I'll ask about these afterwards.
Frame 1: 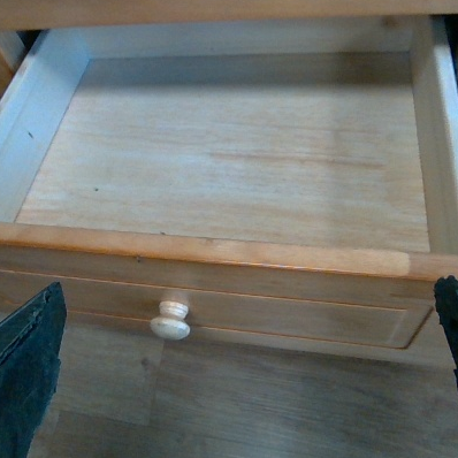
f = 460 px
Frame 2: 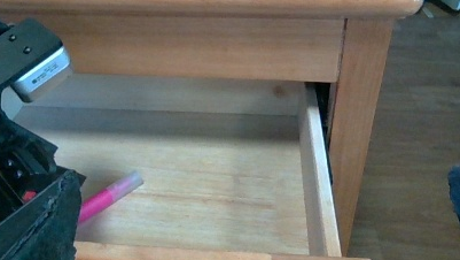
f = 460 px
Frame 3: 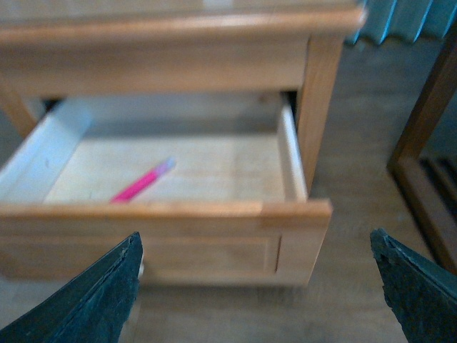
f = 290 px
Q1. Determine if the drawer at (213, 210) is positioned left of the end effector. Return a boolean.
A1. True

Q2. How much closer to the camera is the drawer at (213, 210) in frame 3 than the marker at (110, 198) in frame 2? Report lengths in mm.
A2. 189 mm.

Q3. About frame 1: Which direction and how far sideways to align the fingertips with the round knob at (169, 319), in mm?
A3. Left 31 mm.

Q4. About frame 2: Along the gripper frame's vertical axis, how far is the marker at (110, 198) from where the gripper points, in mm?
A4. Down 239 mm.

